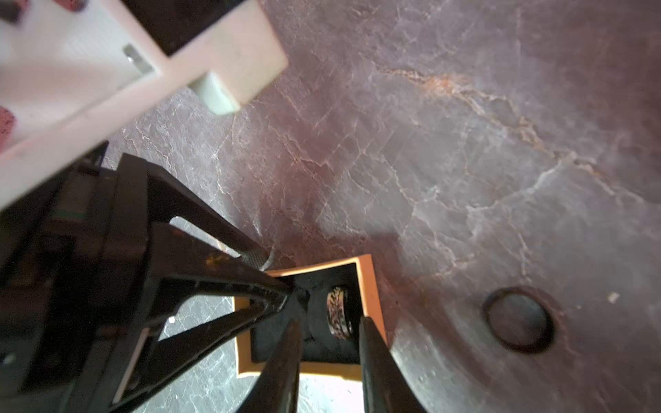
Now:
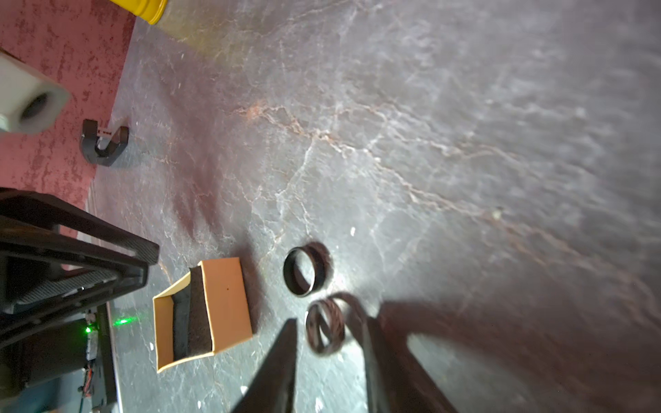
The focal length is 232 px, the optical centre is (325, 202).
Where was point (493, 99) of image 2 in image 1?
out of view
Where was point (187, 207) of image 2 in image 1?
[274, 168]
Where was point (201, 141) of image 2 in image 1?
[318, 90]
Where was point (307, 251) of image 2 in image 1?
[532, 300]
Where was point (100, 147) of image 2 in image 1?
hidden
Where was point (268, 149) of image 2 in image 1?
[464, 145]
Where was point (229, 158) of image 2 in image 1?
[376, 131]
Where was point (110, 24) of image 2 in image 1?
out of view
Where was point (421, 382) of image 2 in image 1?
out of view
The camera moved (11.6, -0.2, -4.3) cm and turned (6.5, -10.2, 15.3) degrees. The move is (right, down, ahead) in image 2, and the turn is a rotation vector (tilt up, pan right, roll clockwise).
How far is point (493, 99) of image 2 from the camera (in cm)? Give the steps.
Same point in image 1: out of view, so can't triangulate
Estimated depth: about 7.8 cm
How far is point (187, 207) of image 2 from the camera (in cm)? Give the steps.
Same point in image 1: (274, 168)
Lens distortion: small
Without the rotation = (274, 168) rotated by (-6.5, 10.2, -15.3) degrees = (312, 204)
Parallax in x = 312 - 187 = 125 px
Pixels from centre = 312 - 325 = -13 px
Depth = (focal length * move right - pixels from centre * move ahead) / parallax = (232 * 11.6 - (-13) * (-4.3)) / 125 = (2691.2 - 55.9) / 125 = 2635.3 / 125 = 21.1 cm
